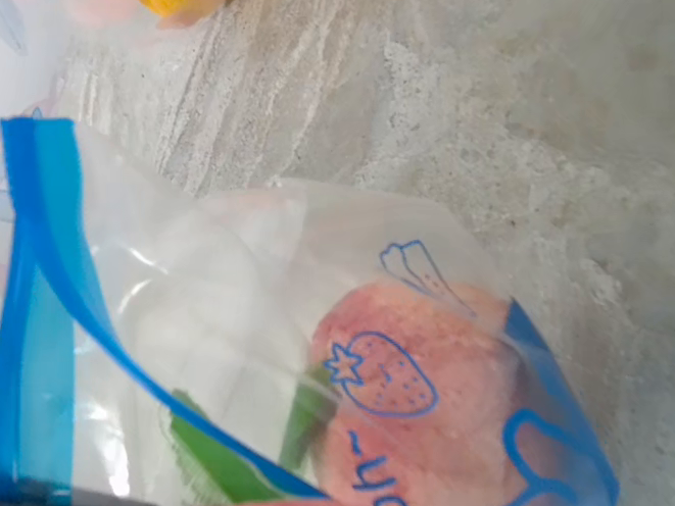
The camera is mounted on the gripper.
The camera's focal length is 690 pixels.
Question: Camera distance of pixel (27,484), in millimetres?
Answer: approximately 110mm

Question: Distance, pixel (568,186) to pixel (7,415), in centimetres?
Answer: approximately 17.6cm

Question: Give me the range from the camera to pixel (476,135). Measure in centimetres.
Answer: approximately 25.2cm

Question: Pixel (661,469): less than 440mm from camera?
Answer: yes

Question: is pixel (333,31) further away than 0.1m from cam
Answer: yes

